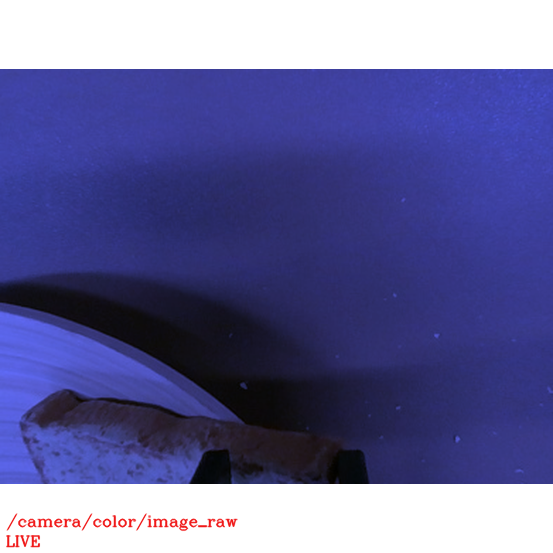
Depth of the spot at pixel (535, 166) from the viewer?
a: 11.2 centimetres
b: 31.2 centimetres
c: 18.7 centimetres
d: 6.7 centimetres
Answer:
c
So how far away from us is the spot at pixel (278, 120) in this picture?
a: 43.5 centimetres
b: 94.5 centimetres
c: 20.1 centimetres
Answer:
c
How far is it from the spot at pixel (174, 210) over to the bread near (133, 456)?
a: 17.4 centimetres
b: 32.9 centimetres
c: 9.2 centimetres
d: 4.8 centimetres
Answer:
c
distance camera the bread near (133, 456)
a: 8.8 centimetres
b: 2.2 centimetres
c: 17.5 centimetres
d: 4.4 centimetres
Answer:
c
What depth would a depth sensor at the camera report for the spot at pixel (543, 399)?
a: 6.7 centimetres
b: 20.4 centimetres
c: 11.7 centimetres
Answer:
b
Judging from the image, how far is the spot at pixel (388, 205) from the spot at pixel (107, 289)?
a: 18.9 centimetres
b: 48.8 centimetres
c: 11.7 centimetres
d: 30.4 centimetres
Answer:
c
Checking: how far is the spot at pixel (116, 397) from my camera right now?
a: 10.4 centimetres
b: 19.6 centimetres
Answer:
b
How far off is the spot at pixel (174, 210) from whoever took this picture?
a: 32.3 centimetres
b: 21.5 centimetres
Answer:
b
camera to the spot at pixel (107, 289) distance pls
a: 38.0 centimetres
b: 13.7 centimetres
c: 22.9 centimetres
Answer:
c
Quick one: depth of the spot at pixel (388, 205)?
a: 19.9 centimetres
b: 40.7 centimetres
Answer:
a
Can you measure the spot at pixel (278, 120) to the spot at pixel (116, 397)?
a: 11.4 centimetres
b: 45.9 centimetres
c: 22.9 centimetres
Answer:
a
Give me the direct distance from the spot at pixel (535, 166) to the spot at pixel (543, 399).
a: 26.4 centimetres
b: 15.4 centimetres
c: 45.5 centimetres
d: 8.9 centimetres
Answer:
d
